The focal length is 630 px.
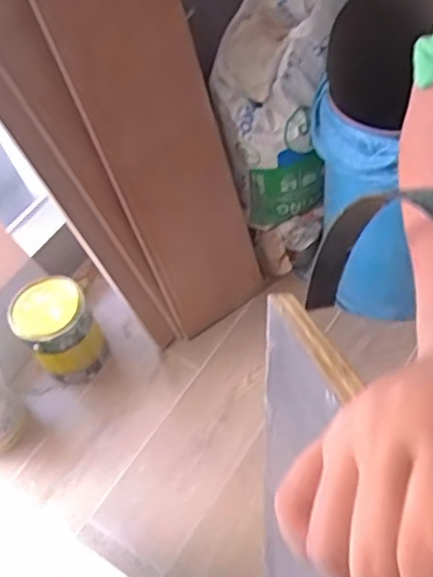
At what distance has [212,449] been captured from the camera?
4.354 ft

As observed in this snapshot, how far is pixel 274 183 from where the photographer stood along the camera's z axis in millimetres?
1344

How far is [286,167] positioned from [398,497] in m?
1.168

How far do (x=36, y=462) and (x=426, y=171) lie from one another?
118.4 cm

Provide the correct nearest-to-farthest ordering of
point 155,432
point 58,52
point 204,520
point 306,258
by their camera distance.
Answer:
point 58,52 → point 204,520 → point 155,432 → point 306,258

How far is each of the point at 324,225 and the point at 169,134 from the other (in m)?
0.393

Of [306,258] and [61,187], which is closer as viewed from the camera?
[61,187]

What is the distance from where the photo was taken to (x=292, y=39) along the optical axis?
3.812 ft

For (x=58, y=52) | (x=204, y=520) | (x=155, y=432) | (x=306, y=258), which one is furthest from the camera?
(x=306, y=258)

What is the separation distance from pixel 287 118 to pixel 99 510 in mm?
863

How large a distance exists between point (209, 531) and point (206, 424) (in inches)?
8.94

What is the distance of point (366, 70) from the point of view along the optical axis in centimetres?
109.1

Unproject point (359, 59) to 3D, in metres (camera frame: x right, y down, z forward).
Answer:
(0.240, -0.383, 1.074)

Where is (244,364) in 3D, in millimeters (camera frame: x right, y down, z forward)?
(63, 171, 1420)

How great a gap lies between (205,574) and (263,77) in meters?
0.961

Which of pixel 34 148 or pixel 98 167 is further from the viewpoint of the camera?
pixel 98 167

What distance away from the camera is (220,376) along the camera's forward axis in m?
1.413

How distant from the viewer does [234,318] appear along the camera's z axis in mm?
1466

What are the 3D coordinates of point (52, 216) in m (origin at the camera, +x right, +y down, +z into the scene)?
(-0.383, -0.168, 1.528)

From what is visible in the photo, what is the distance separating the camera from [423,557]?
6.80 inches

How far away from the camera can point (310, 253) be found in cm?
148.0

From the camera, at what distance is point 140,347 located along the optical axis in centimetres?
144.4
